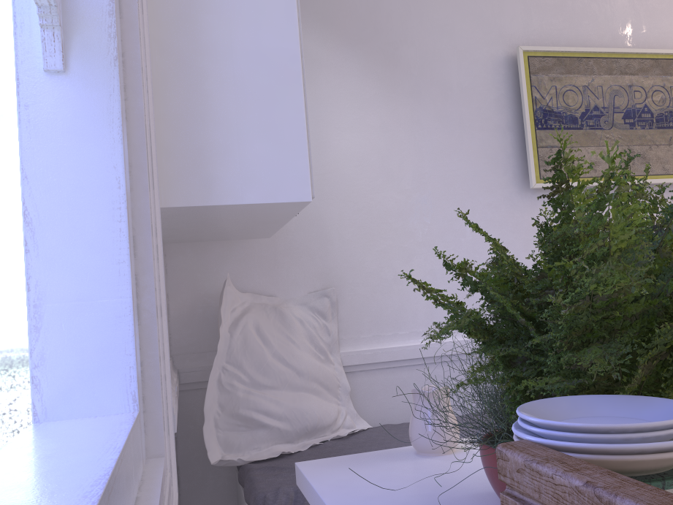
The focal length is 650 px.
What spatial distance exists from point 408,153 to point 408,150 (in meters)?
0.01

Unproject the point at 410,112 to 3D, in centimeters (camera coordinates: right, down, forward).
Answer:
(31, -59, 275)

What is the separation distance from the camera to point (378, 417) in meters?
2.60

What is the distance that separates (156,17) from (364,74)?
4.15ft

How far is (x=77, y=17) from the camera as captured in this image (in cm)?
125

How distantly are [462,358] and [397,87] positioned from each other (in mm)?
1174

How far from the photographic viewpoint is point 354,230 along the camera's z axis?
2.64 metres

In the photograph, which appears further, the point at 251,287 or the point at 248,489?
the point at 251,287

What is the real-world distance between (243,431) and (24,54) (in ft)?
4.56

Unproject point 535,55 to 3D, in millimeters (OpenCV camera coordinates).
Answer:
(878, -868, 2841)

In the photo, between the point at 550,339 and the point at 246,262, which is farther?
the point at 246,262

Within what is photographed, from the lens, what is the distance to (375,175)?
2687mm

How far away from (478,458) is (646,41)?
8.23ft

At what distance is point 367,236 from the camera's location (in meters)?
2.65

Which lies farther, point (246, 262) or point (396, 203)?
point (396, 203)

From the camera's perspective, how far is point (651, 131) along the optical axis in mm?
2945

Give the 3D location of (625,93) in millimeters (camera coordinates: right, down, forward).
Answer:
(1315, -725, 2931)

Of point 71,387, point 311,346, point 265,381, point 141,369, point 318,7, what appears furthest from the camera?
point 318,7

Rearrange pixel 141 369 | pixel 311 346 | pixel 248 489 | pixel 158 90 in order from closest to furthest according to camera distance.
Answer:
pixel 141 369
pixel 158 90
pixel 248 489
pixel 311 346

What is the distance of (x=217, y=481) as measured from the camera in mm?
2432

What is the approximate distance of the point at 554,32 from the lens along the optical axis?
9.67 feet

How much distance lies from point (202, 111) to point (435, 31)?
5.10ft

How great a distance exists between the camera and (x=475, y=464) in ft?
4.38
